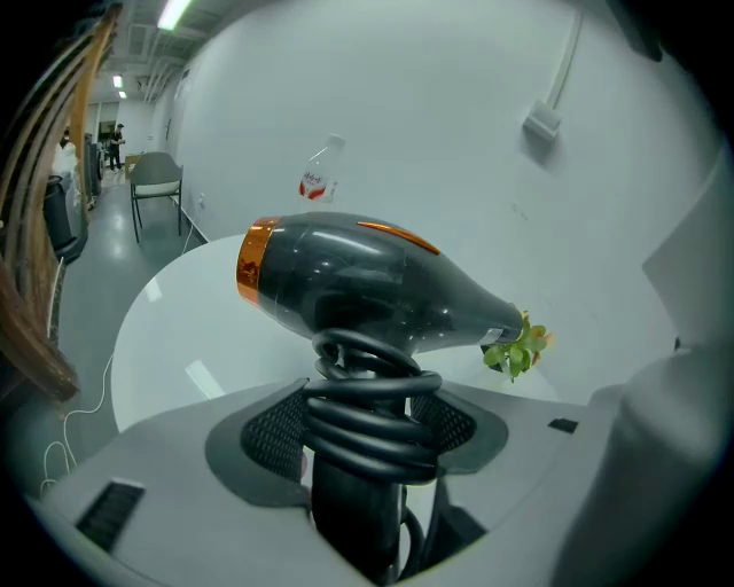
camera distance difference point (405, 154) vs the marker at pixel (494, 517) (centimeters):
No marker in view.
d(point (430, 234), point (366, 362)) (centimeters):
47.4
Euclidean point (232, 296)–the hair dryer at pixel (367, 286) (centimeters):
20.1
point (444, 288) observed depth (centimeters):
10.0
